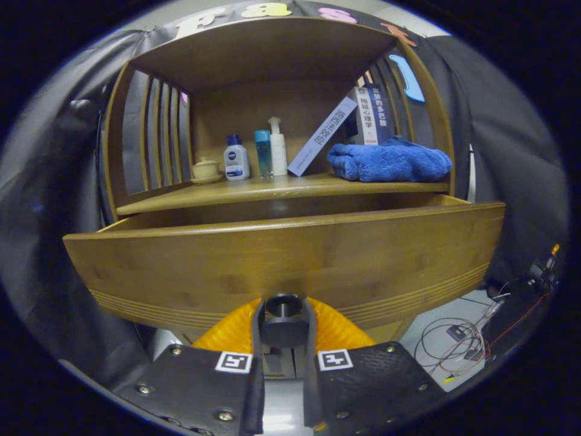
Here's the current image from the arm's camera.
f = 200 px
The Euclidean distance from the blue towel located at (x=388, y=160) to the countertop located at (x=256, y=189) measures 17.6 centimetres.
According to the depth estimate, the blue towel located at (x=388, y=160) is 22.6 centimetres from the camera.
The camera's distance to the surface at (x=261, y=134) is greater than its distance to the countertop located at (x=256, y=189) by 20.2 centimetres.
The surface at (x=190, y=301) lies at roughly 14.7 centimetres from the camera.
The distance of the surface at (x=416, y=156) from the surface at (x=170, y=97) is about 57.0 centimetres.
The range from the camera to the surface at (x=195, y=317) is 15.0 centimetres.
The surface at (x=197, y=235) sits 13.4 centimetres from the camera.
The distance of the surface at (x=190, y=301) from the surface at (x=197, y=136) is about 56.2 centimetres.
